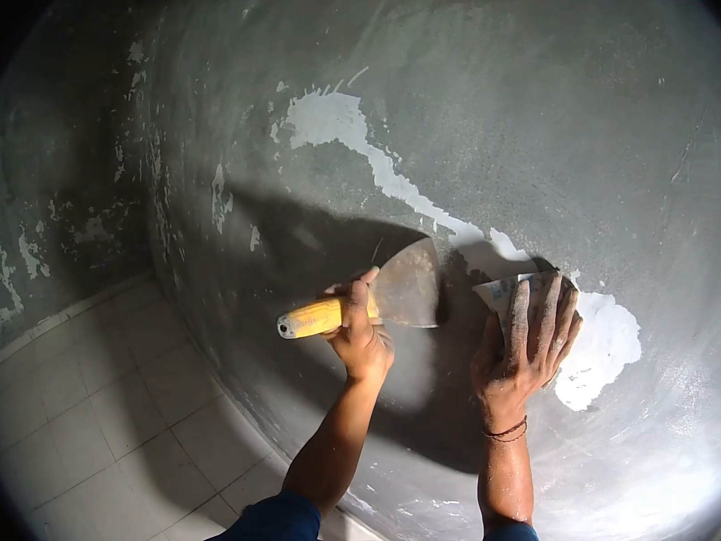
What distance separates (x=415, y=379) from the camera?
1.200 ft

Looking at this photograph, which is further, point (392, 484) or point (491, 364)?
point (392, 484)

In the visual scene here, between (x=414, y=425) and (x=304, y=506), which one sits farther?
(x=414, y=425)

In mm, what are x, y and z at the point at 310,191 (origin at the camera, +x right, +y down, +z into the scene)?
(-69, -108, 365)

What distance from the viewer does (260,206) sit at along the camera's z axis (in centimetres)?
45.8

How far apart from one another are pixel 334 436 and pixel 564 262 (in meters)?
0.303

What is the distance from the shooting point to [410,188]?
278 mm

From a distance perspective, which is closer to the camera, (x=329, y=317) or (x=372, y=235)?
(x=329, y=317)

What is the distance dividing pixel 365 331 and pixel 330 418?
0.123 m

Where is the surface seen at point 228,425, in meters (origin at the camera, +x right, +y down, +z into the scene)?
(-0.659, 0.746, 1.092)

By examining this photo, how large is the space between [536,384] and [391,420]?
0.990 feet

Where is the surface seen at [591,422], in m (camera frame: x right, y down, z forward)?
(0.278, 0.183, 0.208)

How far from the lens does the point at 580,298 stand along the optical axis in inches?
7.80

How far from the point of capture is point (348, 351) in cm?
27.4

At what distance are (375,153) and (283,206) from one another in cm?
19.0

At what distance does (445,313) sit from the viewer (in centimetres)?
29.3

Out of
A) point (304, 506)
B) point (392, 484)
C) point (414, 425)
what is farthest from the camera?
point (392, 484)

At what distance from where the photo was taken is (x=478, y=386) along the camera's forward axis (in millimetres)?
245

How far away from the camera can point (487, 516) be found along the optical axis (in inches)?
9.65

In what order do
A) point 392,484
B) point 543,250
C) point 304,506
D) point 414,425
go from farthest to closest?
1. point 392,484
2. point 414,425
3. point 304,506
4. point 543,250

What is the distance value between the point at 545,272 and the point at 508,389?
0.375 ft

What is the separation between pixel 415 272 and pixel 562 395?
0.228 metres

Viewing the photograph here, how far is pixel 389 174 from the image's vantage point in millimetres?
287
